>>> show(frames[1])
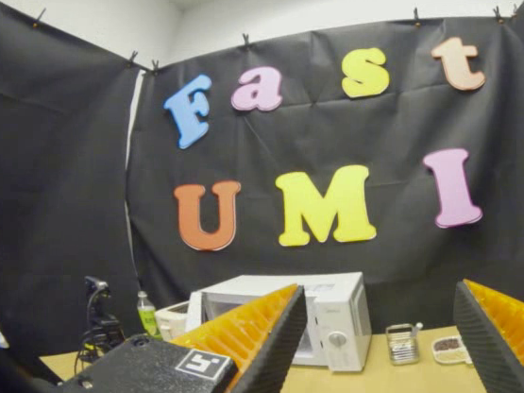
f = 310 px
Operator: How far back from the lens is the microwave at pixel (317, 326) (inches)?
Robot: 25.5 inches
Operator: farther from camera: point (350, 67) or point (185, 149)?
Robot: point (185, 149)
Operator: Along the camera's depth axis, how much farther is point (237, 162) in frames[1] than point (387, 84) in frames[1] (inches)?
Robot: 7.7 inches
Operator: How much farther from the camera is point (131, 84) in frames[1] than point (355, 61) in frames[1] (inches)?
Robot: 12.7 inches
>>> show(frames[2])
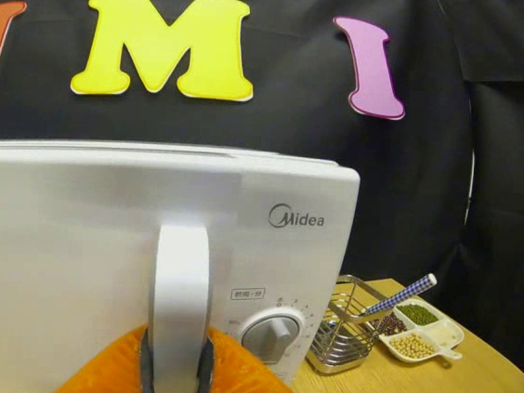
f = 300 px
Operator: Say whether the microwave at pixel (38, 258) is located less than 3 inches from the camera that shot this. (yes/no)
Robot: no
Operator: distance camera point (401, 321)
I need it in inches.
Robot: 14.9 inches
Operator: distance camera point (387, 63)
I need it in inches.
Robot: 24.7 inches
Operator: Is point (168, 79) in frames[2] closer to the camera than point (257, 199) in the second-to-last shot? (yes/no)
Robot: yes
